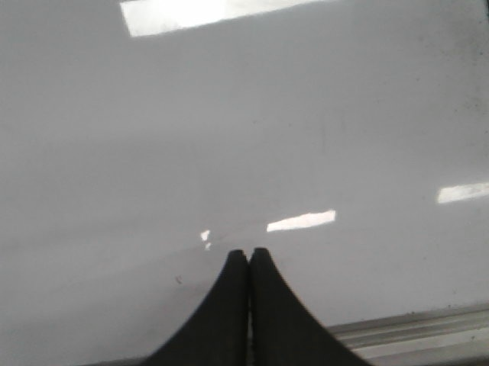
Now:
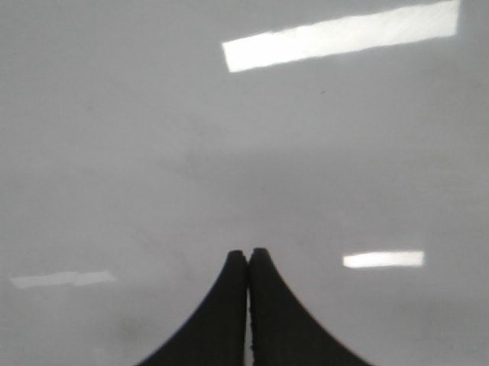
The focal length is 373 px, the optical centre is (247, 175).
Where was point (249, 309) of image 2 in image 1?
on the gripper
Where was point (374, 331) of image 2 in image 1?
[217, 123]
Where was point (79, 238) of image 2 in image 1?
out of view
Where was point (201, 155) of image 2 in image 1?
out of view
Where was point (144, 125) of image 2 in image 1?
out of view
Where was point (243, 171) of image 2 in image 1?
out of view
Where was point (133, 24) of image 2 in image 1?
out of view
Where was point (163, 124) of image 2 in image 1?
out of view
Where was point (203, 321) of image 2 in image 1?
on the gripper
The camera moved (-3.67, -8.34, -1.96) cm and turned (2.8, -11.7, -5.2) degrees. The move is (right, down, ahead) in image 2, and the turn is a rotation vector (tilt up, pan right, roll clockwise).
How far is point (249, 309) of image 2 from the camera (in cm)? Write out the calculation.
Match in image 1: it moves with the camera, so can't triangulate
Depth by eye ~ 8.9 cm
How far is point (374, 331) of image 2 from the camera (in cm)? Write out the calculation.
Match in image 1: (217, 123)
Lens distortion: small
Corrected for the turn = (217, 123) rotated by (-2.8, 11.7, 5.2) degrees = (297, 142)
Disparity in y = 142 - 331 = -189 px
Pixels from centre = 142 - 175 = -33 px
Depth = (focal length * move down - pixels from centre * move ahead) / disparity = (373 * (-8.34) - (-33) * (-1.96)) / (-189) = (-3110.82 - 64.68) / (-189) = -3175.5 / (-189) = 16.8 cm
